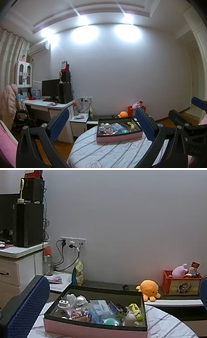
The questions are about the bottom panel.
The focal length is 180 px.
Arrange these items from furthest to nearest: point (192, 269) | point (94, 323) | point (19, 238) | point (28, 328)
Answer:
point (192, 269)
point (19, 238)
point (94, 323)
point (28, 328)

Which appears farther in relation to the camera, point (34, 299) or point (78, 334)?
point (78, 334)

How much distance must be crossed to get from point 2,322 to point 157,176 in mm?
1567

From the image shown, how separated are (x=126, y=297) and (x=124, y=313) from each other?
13.0 cm

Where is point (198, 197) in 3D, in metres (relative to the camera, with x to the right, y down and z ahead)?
(0.834, -0.476, 1.357)

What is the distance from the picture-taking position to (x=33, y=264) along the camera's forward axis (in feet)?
4.594

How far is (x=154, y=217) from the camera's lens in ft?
4.793

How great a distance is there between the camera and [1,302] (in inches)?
50.75

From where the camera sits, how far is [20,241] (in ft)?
4.460

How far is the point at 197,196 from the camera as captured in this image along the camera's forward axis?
4.452 ft

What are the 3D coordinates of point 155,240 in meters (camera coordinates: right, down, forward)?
(0.449, -0.110, 1.499)

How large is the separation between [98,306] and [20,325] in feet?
1.621

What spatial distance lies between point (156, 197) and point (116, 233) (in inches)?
18.47

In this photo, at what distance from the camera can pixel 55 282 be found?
1420 mm

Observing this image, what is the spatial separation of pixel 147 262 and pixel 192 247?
0.421m

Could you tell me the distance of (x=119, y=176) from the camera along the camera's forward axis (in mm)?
1437

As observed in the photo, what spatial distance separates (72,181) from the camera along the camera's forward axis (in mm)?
1515

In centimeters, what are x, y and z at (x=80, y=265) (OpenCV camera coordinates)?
(-20.3, 10.6, 155.1)

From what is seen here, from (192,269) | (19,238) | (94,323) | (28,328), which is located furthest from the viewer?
(192,269)

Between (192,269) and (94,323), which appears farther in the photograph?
(192,269)

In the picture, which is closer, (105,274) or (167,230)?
(167,230)

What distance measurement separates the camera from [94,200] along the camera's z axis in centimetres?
151.6

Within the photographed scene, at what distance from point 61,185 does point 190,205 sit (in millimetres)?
1178
